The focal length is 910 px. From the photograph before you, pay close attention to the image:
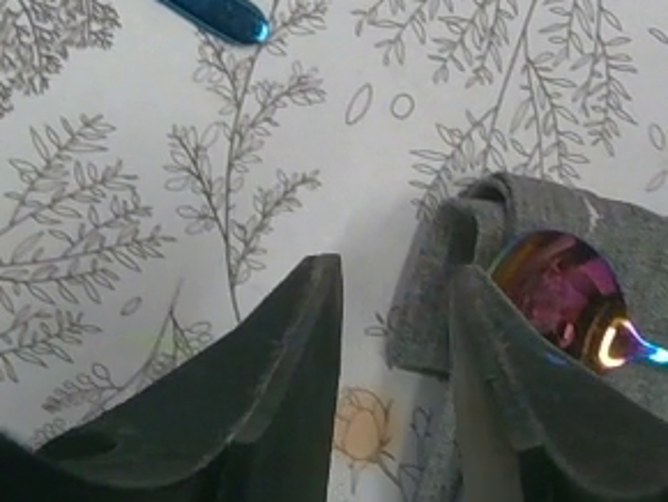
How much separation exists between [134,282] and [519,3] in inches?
4.81

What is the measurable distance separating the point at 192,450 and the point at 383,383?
16.7 cm

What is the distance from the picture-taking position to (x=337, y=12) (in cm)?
22.6

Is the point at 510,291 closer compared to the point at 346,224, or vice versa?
the point at 510,291

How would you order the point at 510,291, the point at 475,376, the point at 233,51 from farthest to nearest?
the point at 233,51 → the point at 510,291 → the point at 475,376

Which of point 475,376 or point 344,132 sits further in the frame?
point 344,132

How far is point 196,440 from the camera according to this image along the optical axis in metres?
0.08

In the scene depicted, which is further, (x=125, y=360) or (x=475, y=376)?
(x=125, y=360)

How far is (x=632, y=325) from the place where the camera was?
214 millimetres

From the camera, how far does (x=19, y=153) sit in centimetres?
22.0

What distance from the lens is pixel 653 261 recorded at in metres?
0.22

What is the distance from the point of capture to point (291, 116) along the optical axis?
0.748 ft

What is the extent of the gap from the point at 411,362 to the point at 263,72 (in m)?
0.08

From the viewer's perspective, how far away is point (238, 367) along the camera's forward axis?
0.10m

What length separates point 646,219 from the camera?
0.720 feet

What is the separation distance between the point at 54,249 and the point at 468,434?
0.455 feet

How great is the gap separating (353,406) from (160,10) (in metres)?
0.11

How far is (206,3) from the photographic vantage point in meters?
0.22

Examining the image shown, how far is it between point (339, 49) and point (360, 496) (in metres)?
0.12

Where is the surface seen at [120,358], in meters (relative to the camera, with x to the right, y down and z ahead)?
(-0.052, 0.026, 0.229)

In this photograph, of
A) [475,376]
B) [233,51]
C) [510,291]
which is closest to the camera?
[475,376]

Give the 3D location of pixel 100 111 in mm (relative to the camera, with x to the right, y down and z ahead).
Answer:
(-56, -34, 221)

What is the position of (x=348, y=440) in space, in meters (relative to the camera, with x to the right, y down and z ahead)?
(0.004, 0.049, 0.240)
